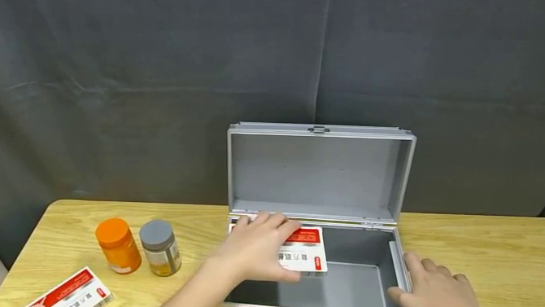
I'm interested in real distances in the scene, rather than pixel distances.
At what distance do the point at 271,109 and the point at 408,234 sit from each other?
36.4 centimetres

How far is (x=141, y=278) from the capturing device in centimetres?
65.8

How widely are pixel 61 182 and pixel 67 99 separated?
0.738 ft

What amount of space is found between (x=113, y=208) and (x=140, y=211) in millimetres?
64

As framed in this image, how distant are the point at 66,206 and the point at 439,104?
719mm

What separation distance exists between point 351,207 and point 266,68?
27.3 cm

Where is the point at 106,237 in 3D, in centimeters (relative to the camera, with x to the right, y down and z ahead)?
(-26.0, 14.7, 60.2)

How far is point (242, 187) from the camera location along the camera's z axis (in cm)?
64.8

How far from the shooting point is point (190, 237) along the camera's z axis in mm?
720

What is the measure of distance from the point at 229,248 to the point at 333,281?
0.259m

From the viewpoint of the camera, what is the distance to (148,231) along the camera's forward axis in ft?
2.022

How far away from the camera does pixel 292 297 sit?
0.633m

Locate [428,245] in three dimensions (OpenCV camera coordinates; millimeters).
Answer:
(268, 178, 729)

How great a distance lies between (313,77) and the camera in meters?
0.558

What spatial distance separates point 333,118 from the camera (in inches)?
25.82

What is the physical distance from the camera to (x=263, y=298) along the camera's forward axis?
63.9cm

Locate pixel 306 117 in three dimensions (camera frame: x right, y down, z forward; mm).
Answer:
(49, -60, 602)

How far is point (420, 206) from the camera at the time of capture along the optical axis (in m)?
0.774
